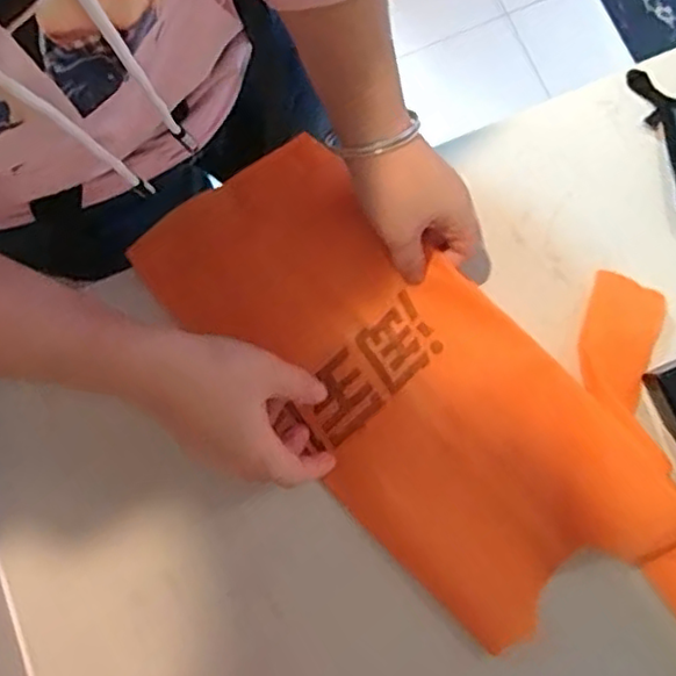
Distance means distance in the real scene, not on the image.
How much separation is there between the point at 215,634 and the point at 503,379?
262 mm

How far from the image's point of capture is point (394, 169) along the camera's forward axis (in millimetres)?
435

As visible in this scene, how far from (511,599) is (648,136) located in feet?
1.15

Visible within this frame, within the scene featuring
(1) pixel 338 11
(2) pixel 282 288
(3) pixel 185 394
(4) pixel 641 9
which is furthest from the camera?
(4) pixel 641 9

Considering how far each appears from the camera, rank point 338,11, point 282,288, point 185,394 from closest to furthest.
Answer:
1. point 338,11
2. point 185,394
3. point 282,288

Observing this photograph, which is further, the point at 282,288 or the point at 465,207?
the point at 282,288

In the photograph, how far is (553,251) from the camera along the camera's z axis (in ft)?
1.75

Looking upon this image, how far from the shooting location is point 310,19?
385 mm

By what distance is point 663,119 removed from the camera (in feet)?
1.75

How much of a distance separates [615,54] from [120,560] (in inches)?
54.02

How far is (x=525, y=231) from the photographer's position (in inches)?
21.13

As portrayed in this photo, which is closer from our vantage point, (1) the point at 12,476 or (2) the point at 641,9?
(1) the point at 12,476

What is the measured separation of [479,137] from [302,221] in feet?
0.53

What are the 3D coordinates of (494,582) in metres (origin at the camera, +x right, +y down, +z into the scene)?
(0.105, 0.159, 0.523)

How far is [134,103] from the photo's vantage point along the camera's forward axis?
33.5cm

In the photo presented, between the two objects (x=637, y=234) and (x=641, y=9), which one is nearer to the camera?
(x=637, y=234)

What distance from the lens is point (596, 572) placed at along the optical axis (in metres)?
0.54

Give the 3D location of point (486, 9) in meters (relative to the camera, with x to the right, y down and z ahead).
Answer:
(0.314, -0.692, 1.410)

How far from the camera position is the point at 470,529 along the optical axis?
521 mm

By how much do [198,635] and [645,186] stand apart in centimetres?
45.5

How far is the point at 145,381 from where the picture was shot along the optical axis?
0.41 m

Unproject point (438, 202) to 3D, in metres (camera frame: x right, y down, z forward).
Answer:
(0.065, -0.089, 0.450)

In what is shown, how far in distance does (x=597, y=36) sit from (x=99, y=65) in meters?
1.41
